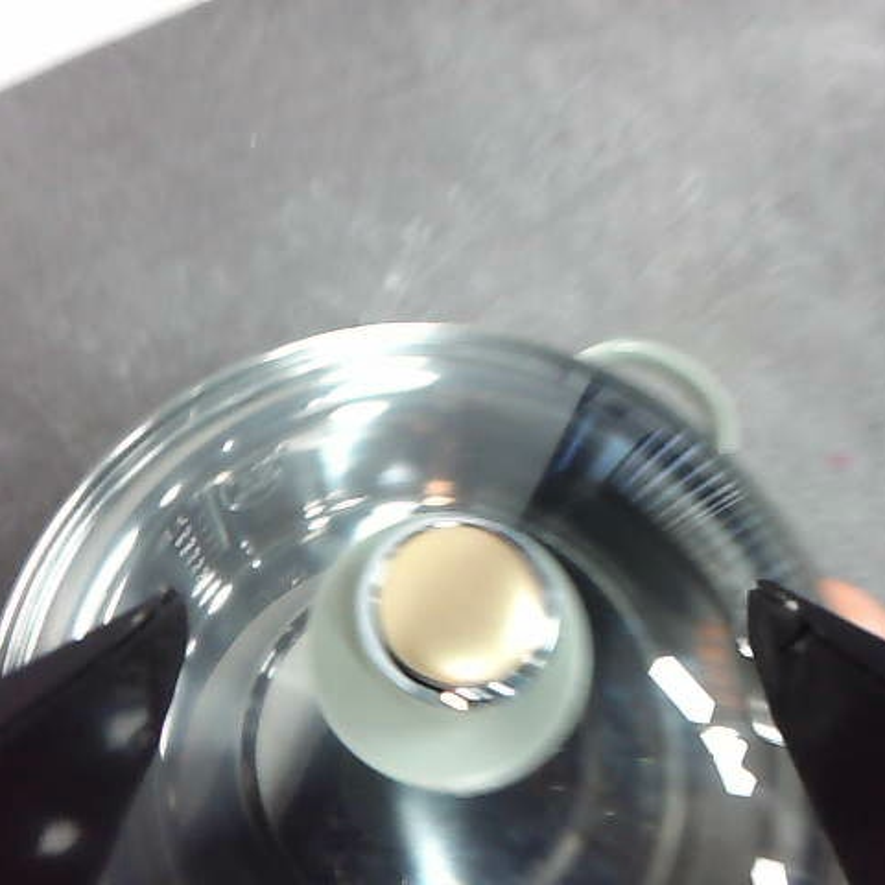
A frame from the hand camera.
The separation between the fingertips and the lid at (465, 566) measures 69 millimeters.
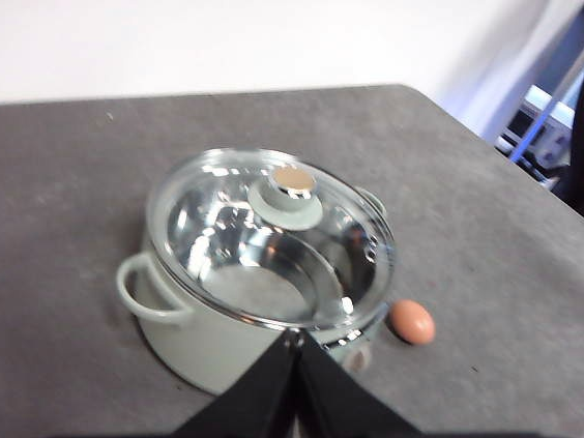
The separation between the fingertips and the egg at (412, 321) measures 440 millimeters.
